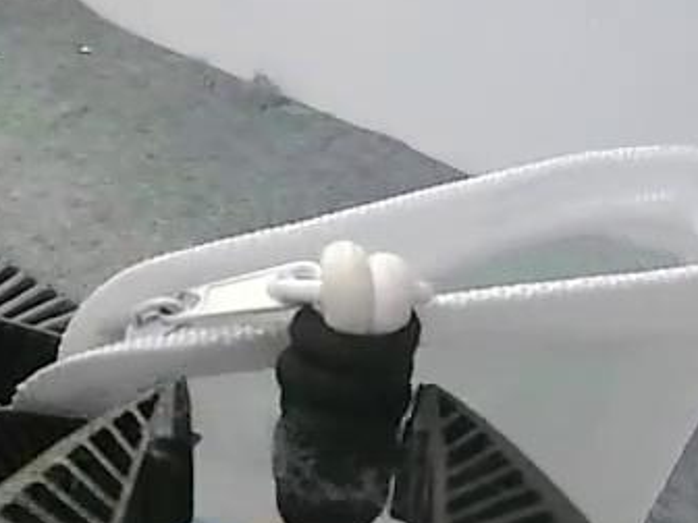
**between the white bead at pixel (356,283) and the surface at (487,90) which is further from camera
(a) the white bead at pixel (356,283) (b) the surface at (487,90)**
(b)

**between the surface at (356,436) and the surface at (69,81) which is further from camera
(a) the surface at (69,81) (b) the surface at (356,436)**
(a)

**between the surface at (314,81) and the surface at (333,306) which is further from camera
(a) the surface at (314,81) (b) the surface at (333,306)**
(a)

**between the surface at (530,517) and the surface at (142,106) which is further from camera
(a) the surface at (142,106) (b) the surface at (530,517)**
(a)

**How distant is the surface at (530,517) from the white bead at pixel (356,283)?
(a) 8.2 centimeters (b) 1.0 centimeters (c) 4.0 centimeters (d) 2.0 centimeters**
(c)

